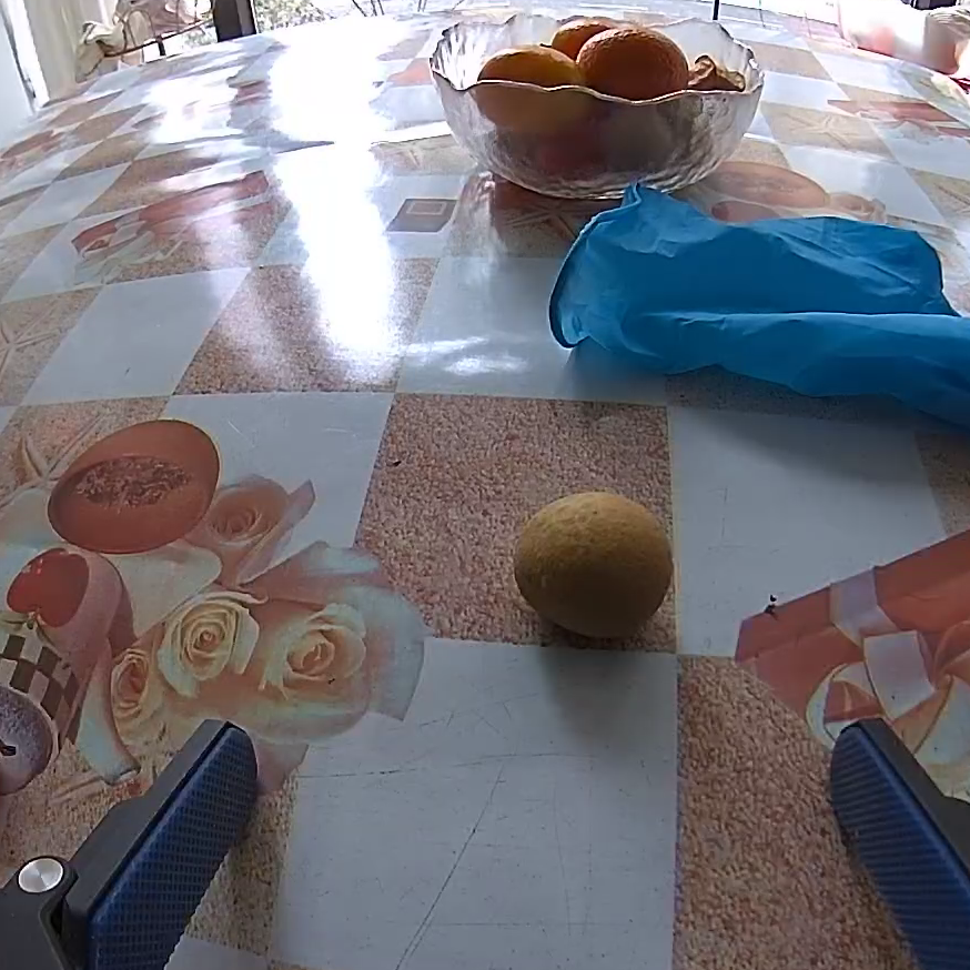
The lone tan fruit near [593, 563] stays put; if you carried the blue glove there, would you move it right or left across the image?
1. right
2. left
-> 2
Toward the blue glove, does the lone tan fruit near [593, 563] need to move up or down in the image?
1. up
2. down
-> 1
Does the lone tan fruit near [593, 563] measure narrower than 6.8 centimeters?
1. No
2. Yes
-> 2
